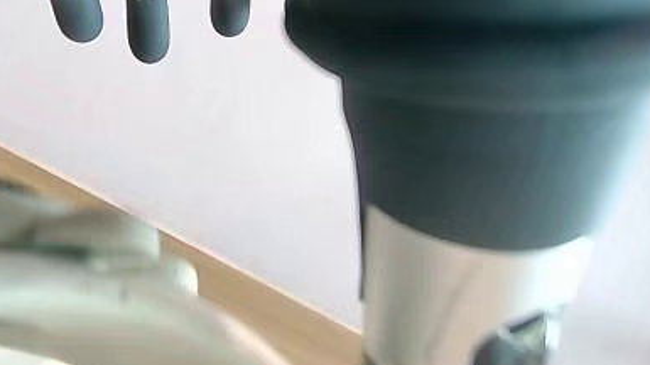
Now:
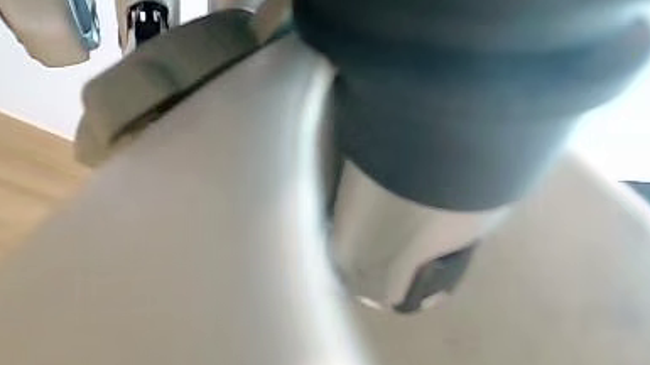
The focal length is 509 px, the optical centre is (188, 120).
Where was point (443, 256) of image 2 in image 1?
on the gripper
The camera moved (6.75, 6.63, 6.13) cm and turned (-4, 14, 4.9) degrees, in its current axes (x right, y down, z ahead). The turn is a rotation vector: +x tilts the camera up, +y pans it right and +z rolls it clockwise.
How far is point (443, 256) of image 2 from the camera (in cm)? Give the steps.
In image 1: it moves with the camera, so can't triangulate
Estimated depth ≈ 7.3 cm
